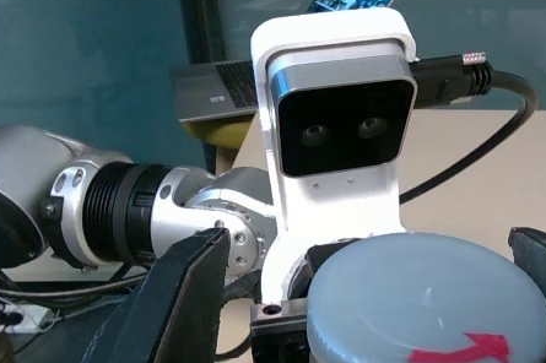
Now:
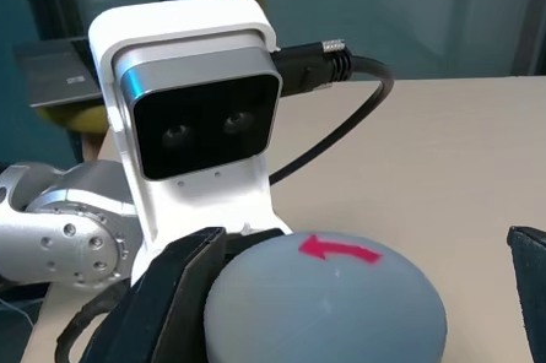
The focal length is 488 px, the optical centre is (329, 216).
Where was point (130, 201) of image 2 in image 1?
[271, 203]
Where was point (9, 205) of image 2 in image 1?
[172, 200]
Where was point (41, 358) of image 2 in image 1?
hidden
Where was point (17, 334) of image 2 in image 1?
hidden
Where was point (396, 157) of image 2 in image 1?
[519, 188]
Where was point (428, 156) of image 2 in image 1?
out of view
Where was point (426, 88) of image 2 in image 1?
out of view
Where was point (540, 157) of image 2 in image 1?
out of view
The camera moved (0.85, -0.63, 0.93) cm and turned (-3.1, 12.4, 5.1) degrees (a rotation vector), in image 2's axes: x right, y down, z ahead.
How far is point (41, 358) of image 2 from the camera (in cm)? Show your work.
Match in image 1: hidden, so can't triangulate
Estimated depth ≈ 29.7 cm
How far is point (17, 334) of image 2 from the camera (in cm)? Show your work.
Match in image 1: hidden, so can't triangulate
Estimated depth ≈ 132.0 cm
